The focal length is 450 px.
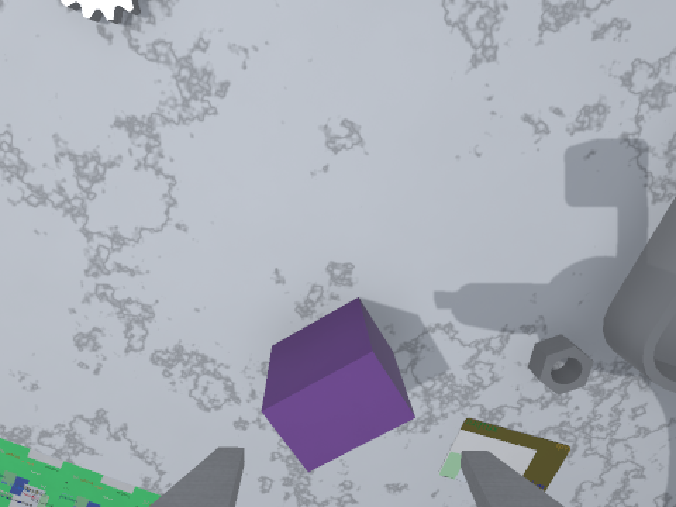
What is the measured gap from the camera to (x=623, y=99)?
0.270 metres

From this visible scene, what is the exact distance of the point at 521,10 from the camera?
25.2 cm

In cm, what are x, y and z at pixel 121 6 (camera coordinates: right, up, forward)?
(-11.2, 12.8, 22.9)

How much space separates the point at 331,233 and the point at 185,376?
143 millimetres

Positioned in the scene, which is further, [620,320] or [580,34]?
[620,320]

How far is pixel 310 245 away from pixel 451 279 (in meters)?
0.095

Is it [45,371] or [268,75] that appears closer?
[268,75]

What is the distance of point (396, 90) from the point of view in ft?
0.855

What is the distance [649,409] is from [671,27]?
0.835ft

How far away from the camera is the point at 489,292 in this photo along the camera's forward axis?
0.302 metres

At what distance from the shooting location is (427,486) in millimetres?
348

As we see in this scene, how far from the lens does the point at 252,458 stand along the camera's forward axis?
0.332m

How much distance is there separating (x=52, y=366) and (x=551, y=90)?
0.362 m

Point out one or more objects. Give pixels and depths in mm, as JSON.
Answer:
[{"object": "nut", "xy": [565, 373], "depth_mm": 316}, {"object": "block", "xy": [334, 386], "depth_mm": 236}, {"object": "card", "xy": [509, 448], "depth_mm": 341}]

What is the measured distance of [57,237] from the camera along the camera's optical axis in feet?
0.899

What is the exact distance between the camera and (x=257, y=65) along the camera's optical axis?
9.92 inches

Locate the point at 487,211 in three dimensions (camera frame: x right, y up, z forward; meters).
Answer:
(0.093, 0.026, 0.286)
